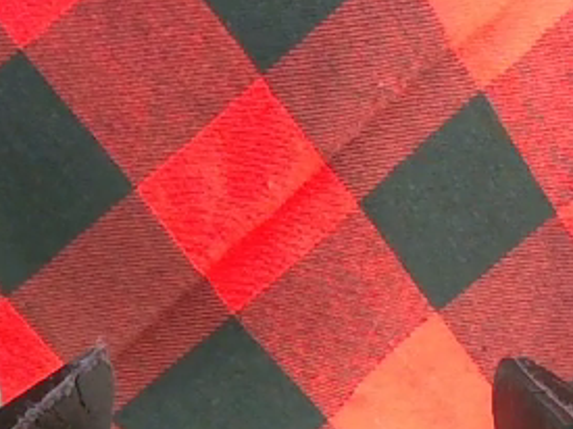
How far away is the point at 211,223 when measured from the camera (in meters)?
0.20

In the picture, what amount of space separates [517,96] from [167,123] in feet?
0.27

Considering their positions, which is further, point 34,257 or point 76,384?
point 34,257

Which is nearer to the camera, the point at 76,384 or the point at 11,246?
the point at 76,384

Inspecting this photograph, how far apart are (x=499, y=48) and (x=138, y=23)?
0.274ft

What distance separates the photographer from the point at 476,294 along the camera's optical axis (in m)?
0.21

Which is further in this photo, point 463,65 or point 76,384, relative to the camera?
point 463,65

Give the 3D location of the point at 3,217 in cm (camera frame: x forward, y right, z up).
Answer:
(18.7, -6.3, -0.1)

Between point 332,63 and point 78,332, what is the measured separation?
0.09 m

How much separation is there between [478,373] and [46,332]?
10.9 centimetres

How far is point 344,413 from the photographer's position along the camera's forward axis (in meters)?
0.21

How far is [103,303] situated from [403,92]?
0.285 feet

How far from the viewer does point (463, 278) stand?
206 millimetres

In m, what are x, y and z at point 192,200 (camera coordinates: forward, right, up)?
(0.195, -0.022, 0.003)

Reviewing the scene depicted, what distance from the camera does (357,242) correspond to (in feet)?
0.66

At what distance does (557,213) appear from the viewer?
0.668ft

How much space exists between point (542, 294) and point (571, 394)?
0.302ft

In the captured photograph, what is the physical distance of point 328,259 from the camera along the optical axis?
0.20 m

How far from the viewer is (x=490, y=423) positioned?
0.707 ft

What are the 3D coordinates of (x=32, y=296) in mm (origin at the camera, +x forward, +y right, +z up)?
(191, -59, -19)

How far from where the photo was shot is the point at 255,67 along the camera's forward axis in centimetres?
19.0
